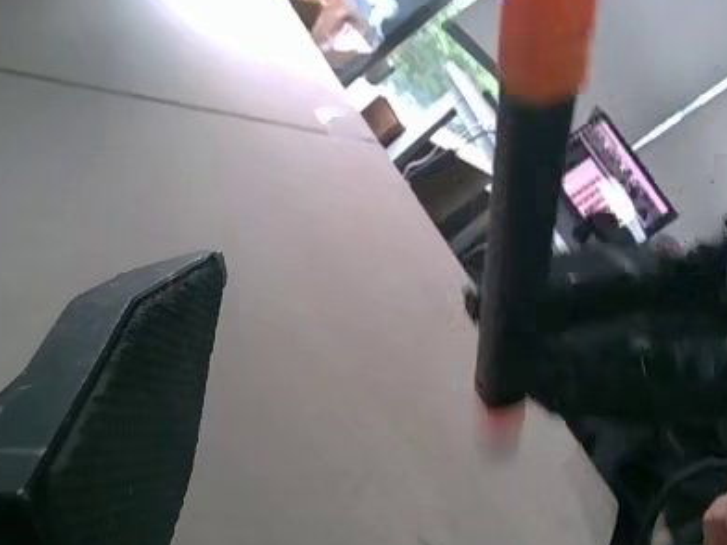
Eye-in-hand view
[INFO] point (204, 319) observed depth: 0.10 m
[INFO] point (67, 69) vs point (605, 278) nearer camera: point (605, 278)
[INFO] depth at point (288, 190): 0.44 m
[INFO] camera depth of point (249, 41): 0.53 m
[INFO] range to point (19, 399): 0.07 m
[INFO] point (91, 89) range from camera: 0.34 m
